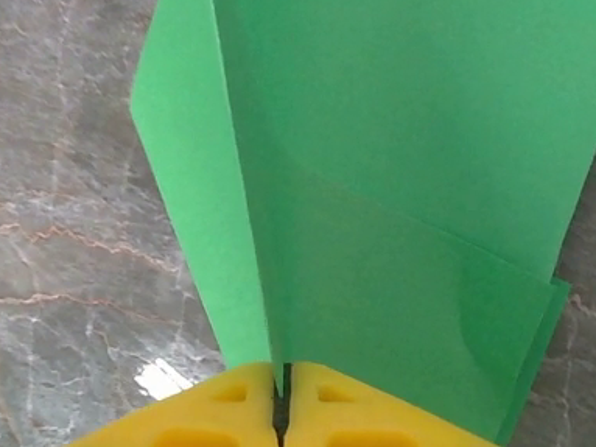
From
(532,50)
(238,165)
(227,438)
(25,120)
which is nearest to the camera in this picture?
(227,438)

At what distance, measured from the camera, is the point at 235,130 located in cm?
12.4

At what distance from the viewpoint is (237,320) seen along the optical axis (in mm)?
124

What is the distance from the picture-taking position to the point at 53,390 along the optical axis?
0.470ft

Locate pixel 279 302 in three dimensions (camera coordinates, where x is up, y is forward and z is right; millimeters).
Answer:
(-15, 121, -4)

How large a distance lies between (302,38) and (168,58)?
0.104 ft

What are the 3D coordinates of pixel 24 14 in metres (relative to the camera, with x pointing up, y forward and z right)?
(0.052, 0.147, -0.069)

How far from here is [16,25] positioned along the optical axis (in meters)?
0.15

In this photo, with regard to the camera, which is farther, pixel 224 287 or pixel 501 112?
pixel 224 287

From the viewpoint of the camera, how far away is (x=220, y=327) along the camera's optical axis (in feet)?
0.41

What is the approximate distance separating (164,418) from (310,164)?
58 mm

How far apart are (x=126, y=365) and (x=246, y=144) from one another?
56mm

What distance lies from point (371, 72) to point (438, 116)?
0.01m

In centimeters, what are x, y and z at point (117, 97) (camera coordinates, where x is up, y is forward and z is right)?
(2.9, 13.6, -4.1)

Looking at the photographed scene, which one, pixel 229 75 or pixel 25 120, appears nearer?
pixel 229 75

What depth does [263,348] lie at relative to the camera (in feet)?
0.40

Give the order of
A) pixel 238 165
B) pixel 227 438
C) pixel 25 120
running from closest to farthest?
1. pixel 227 438
2. pixel 238 165
3. pixel 25 120

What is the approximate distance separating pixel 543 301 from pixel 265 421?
5.4 centimetres

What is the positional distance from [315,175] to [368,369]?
3.7 centimetres

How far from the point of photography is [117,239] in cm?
13.6

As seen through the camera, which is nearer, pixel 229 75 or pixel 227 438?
pixel 227 438

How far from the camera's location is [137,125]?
13.4cm

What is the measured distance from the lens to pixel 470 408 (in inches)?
4.23
